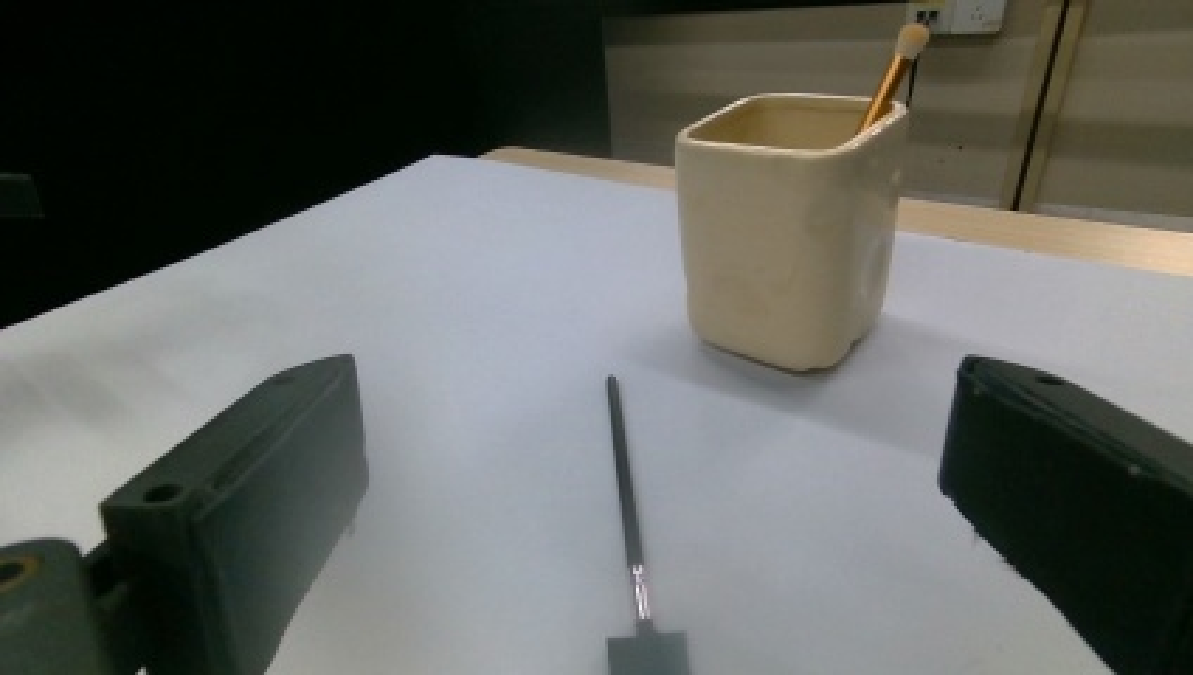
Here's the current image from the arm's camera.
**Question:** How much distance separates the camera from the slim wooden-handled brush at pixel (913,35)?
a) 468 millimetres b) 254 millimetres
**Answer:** b

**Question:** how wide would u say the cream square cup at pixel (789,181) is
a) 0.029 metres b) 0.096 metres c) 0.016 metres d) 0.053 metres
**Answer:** b

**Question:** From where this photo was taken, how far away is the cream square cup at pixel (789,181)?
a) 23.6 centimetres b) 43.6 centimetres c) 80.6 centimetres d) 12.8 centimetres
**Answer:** a

